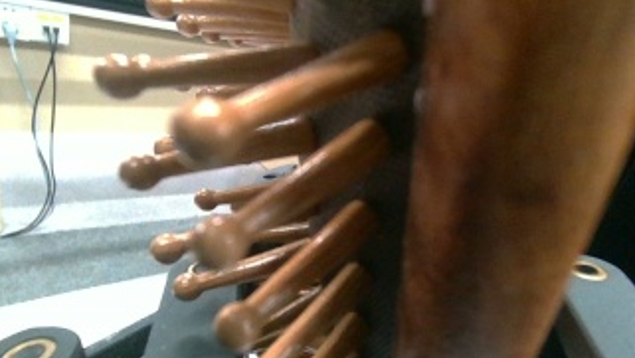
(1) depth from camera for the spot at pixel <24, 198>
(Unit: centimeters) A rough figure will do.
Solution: About 134 cm.
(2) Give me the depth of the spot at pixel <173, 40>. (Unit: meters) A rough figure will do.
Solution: About 1.32 m.
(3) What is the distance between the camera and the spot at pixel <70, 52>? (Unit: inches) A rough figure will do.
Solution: About 47 in.
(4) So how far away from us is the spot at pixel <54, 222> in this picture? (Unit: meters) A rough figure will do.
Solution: About 1.41 m.
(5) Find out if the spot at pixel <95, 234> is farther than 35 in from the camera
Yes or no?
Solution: Yes.
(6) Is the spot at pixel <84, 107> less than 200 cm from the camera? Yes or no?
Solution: Yes.
